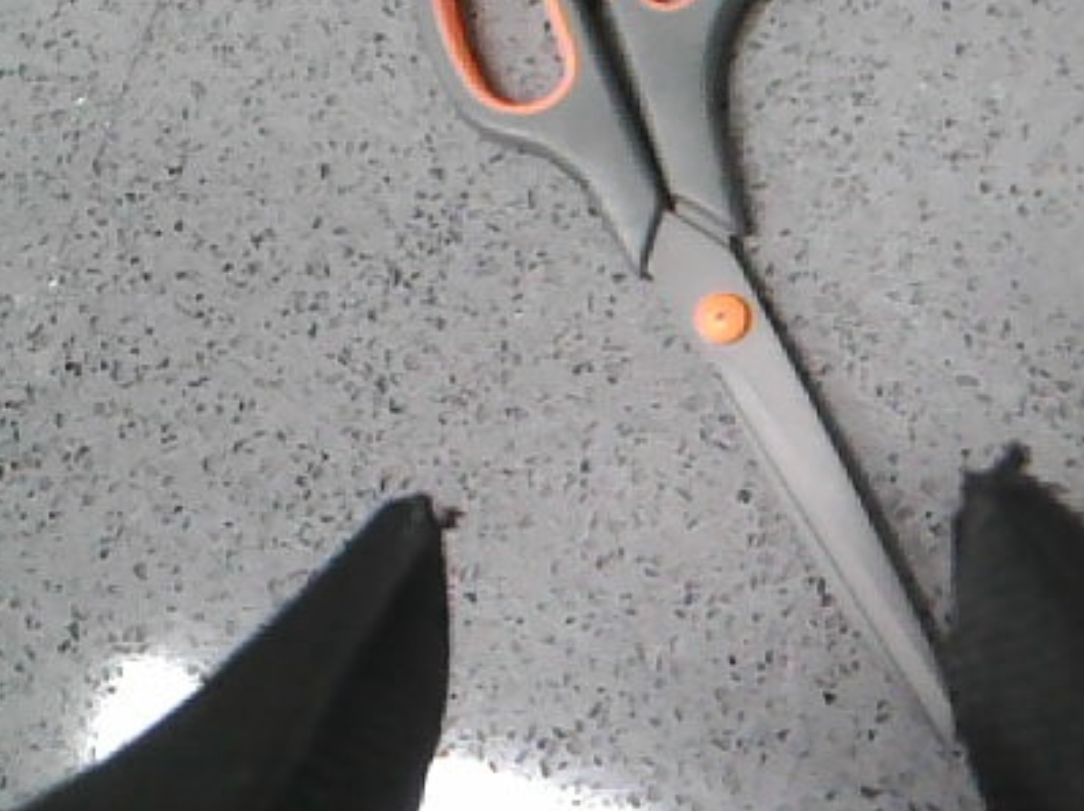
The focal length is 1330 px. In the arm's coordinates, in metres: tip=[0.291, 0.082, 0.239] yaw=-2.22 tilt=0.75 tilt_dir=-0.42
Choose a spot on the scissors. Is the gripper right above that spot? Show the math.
Scissors: at (633, 99)
Spot straight below the gripper: (864, 657)
Error right in the image ~ -0.038 m
Error up in the image ~ 0.107 m
Image right, in the arm's axes = (cos(yaw), sin(yaw)) = (cos(-2.22), sin(-2.22)) = (-0.605, -0.797)
Image up, in the arm's axes = (-sin(yaw), cos(yaw)) = (0.797, -0.605)
Move = error right * image right + error up * image up = -0.038 * (-0.605, -0.797) + 0.107 * (0.797, -0.605) = (0.108, -0.034) m
Target = tip + move = (0.291, 0.082) + (0.108, -0.034) = (0.399, 0.048) m
Length of the move = sqrt(0.108**2 + (-0.034)**2) = 0.113 m
Lined up (within 0.02 m)? 0.113 >= 0.02, so no
